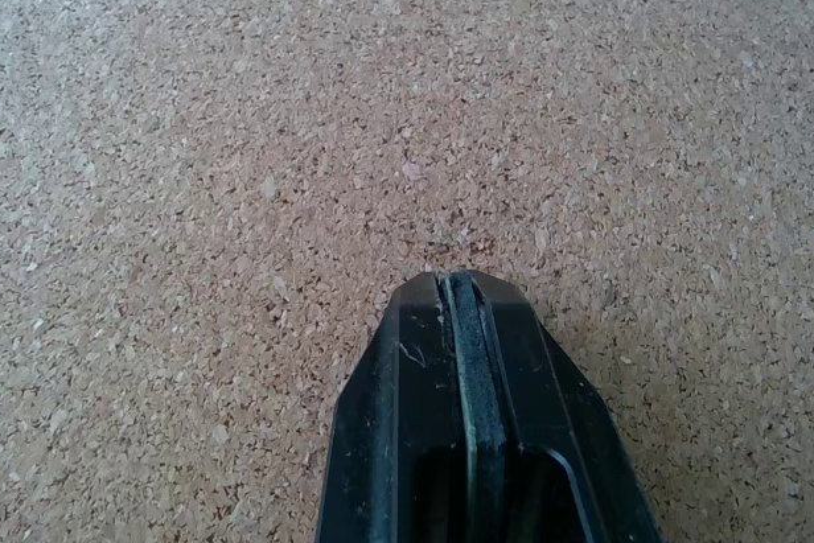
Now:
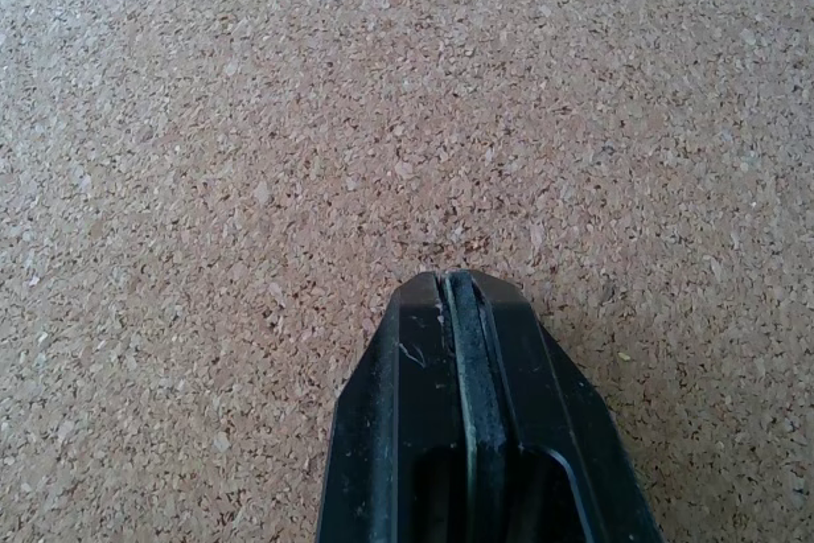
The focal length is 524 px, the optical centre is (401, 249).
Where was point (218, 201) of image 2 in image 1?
[224, 194]
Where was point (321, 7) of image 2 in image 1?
[333, 10]
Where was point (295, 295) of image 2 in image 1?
[299, 289]
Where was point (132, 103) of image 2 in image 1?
[140, 94]
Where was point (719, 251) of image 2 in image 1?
[718, 261]
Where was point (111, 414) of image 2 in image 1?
[107, 403]
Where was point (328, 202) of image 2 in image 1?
[335, 199]
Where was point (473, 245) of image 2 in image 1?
[479, 246]
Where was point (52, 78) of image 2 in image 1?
[58, 66]
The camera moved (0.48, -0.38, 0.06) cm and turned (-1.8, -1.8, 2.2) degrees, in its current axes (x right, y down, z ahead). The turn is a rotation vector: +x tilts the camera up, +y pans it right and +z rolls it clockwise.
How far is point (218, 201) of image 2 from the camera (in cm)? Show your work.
Same point in image 1: (224, 194)
Lens distortion: small
With the camera's turn undone = (224, 194) rotated by (1.8, 1.8, -2.2) degrees = (239, 184)
Disparity in x = 239 − 218 = 21 px
Pixels from centre = 239 − 401 = -162 px
Depth = (focal length × move right − pixels from centre × move ahead) ÷ disparity = (524 × 0.48 − (-162) × 0.06) ÷ 21 = (251.52 − (-9.72)) ÷ 21 = 261.24 ÷ 21 = 12.4 cm
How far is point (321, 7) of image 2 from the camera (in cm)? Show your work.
Same point in image 1: (333, 10)
Lens distortion: small
With the camera's turn undone = (333, 10) rotated by (1.8, 1.8, -2.2) degrees = (339, -7)
Disparity in x = 339 − 321 = 18 px
Pixels from centre = 339 − 401 = -62 px
Depth = (focal length × move right − pixels from centre × move ahead) ÷ disparity = (524 × 0.48 − (-62) × 0.06) ÷ 18 = (251.52 − (-3.72)) ÷ 18 = 255.24 ÷ 18 = 14.2 cm
